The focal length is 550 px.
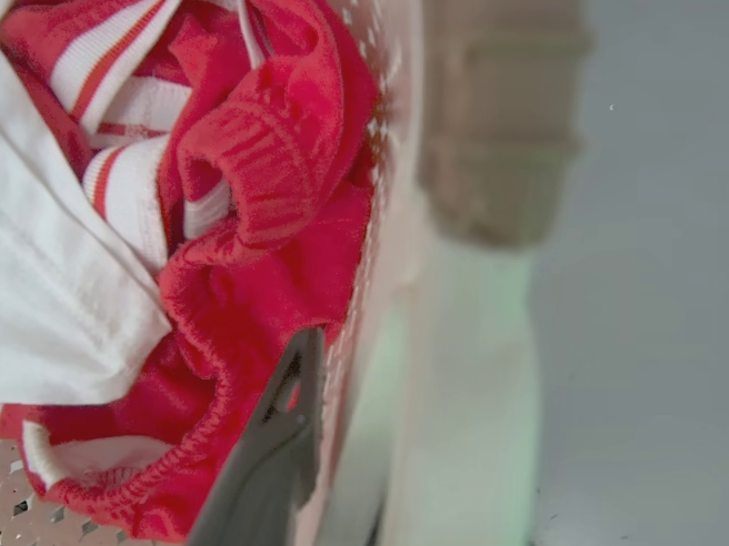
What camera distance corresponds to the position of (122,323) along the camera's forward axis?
13.9cm

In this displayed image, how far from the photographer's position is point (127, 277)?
14.0 centimetres

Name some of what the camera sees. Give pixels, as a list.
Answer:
- white handle [452, 416]

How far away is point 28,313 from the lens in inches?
5.44

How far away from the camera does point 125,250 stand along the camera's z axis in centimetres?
14.1

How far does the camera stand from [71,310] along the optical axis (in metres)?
0.136

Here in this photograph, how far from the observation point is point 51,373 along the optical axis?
5.44 inches
